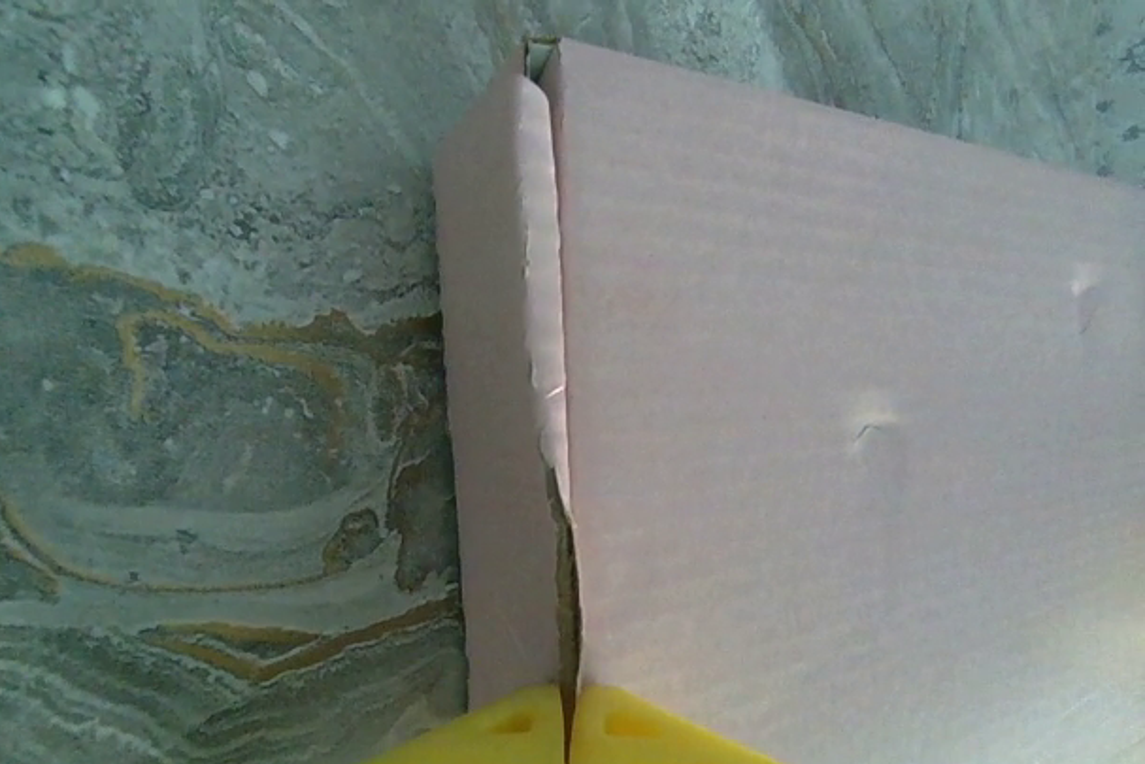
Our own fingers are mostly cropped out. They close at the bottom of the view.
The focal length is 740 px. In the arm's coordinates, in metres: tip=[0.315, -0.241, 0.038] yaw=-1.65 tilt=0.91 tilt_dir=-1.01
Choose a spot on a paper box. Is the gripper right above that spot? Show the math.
Paper box: pixel (812, 357)
Going straight down, the gripper lands at: (432, 691)
Offset right in the picture ≈ 0.040 m
Offset up in the picture ≈ 0.050 m
Picture right, in the arm's axes = (cos(yaw), sin(yaw)) = (cos(-1.65), sin(-1.65)) = (-0.079, -0.997)
Picture up, in the arm's axes = (-sin(yaw), cos(yaw)) = (0.997, -0.079)
Move = offset right · picture right + offset up · picture up = 0.040 · (-0.079, -0.997) + 0.050 · (0.997, -0.079) = (0.047, -0.044) m
New position = tip + move = (0.315, -0.241) + (0.047, -0.044) = (0.362, -0.285) m
Distance to move = √(0.047² + (-0.044)²) = 0.064 m
Lined up (within 0.02 m)? 0.064 ≥ 0.02, so no
